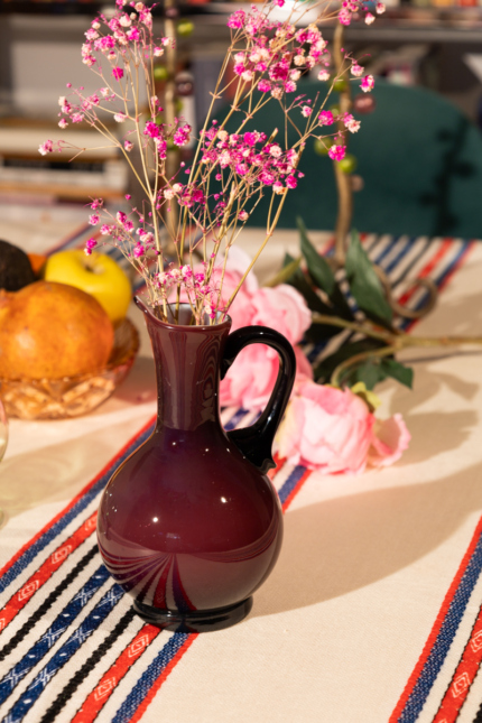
[INFO] breadth of the pitcher handle: 0.045 meters
[INFO] the pitcher handle length estimate: 0.092 meters
[INFO] the pitcher base estimated length: 0.068 meters
[INFO] the pitcher base distance to camera: 0.826 meters
[INFO] farther from camera (the pitcher handle vs the green apple located at column 92, row 278): The green apple
